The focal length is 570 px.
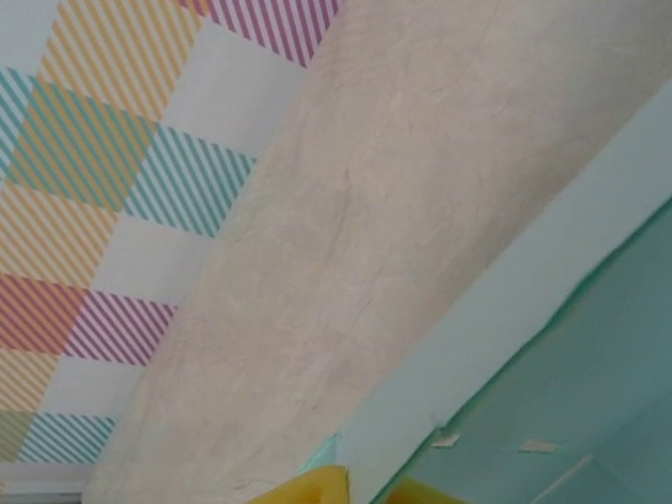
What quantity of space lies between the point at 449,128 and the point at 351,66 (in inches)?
4.70

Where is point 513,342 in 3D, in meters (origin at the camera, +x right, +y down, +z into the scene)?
(0.020, 0.010, 0.064)

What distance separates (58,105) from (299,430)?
11.29 inches

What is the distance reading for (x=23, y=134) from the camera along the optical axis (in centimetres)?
42.1

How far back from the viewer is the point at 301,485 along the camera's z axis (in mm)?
80

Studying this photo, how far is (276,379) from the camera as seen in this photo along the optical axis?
379mm

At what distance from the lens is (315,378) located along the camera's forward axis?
13.54 inches

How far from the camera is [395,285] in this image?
1.001 feet

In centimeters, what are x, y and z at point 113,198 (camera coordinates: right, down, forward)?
(-18.2, -4.4, 47.4)

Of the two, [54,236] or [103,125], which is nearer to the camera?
[103,125]

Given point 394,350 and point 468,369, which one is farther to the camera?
point 394,350

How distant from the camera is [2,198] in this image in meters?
0.443

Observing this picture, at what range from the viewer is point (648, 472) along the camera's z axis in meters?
0.150

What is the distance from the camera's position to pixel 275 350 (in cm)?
38.8

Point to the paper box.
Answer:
[648,313]

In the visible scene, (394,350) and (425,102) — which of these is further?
(425,102)

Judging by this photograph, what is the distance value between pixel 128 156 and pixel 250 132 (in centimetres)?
9.8

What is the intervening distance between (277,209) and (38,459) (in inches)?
17.58
